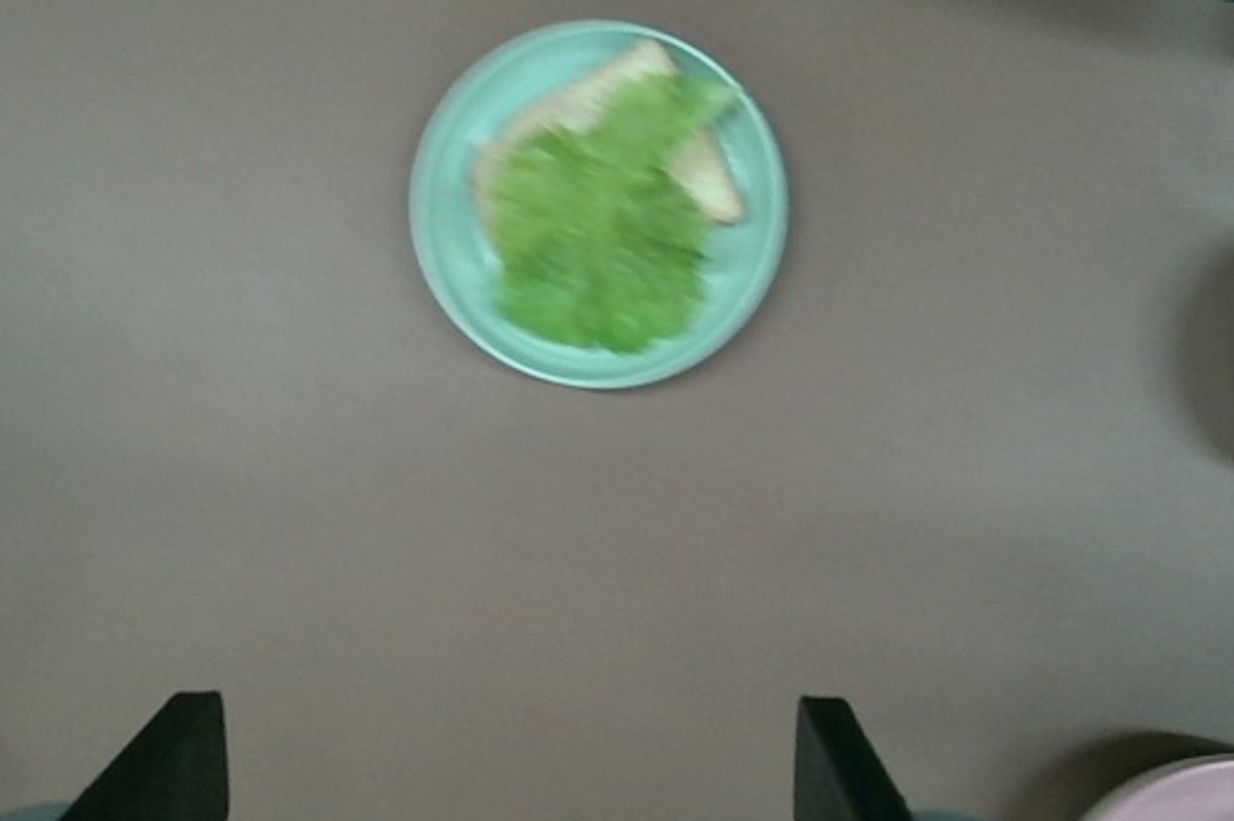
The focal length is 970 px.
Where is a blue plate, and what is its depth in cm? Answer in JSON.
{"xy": [539, 63], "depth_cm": 51.7}
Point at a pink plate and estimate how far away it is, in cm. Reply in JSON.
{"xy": [1200, 817], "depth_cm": 47.3}
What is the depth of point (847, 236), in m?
0.515
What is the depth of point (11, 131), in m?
0.559
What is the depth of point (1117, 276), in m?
0.503
